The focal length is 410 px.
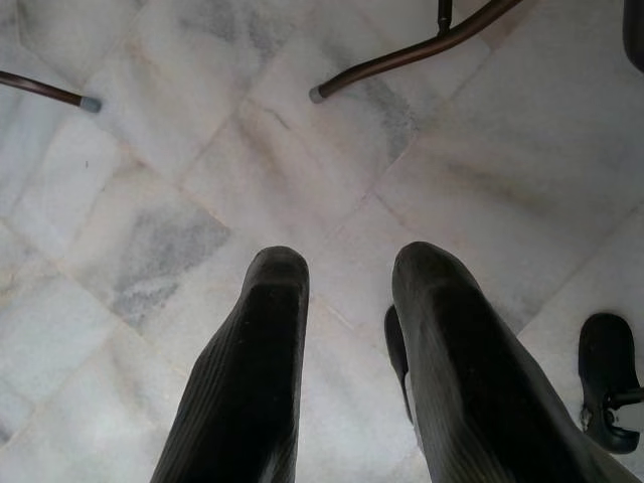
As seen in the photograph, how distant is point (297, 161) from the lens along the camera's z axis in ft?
2.259

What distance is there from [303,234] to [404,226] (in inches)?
6.46

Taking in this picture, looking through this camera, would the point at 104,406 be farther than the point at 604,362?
Yes

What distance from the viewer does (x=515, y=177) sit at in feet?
2.096

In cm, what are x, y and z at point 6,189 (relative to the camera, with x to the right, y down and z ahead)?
(-60.6, -9.9, 77.3)

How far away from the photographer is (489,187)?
64.3 cm

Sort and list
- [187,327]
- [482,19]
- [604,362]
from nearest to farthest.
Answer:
1. [482,19]
2. [604,362]
3. [187,327]

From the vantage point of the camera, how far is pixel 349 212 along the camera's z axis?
671 millimetres

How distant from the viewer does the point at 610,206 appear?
0.619 meters

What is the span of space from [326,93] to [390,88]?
0.108m

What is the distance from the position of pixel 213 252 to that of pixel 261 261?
634mm

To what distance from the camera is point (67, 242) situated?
0.745 meters

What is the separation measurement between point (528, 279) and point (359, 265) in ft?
0.854

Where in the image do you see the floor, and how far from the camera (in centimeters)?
(152, 151), 72.9 centimeters

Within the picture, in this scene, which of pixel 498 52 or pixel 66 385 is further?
pixel 66 385

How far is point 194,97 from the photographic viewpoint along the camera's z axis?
0.723 metres

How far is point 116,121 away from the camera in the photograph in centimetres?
74.5

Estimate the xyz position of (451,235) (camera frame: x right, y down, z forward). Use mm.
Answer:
(197, -9, 646)
